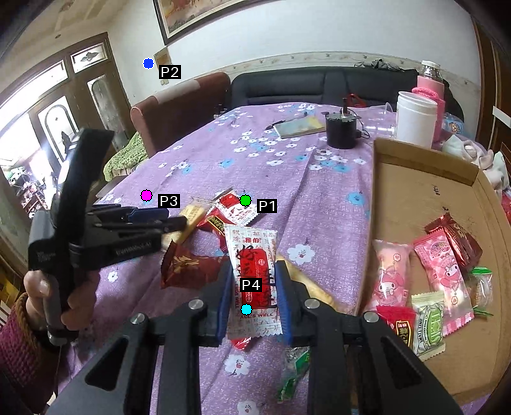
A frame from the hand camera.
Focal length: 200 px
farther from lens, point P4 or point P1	point P1
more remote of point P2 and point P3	point P2
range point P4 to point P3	12.1 in
